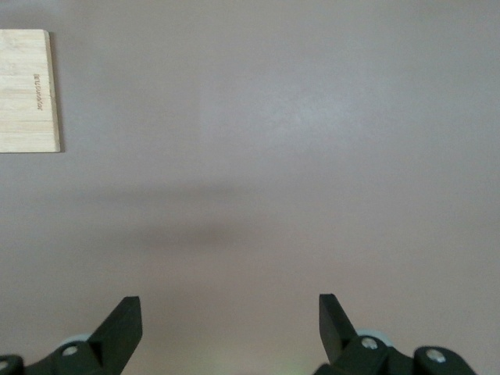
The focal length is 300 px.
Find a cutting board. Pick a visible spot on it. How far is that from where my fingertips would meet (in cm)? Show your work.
Where the fingertips would meet: pixel (231, 298), depth ~ 16.4 cm
Cutting board: pixel (28, 113), depth ~ 60.5 cm
Ahead = object depth - fingertip depth = 60.5 - 16.4 = 44.1 cm
Right of the fingertips ~ -44.0 cm
Down from the fingertips ~ -21.1 cm
Total distance = sqrt(ahead**2 + right**2 + down**2) = sqrt(44.1**2 + (-44.0)**2 + (-21.1)**2) = 65.8 cm
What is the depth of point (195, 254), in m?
0.665
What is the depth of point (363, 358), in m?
0.098
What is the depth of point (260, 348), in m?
0.696
